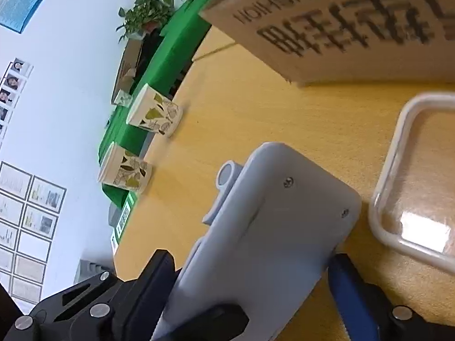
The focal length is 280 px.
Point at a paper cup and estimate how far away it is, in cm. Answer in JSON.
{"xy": [153, 111], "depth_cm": 38.8}
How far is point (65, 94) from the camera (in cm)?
179.2
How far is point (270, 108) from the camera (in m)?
0.226
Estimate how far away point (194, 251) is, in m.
0.099
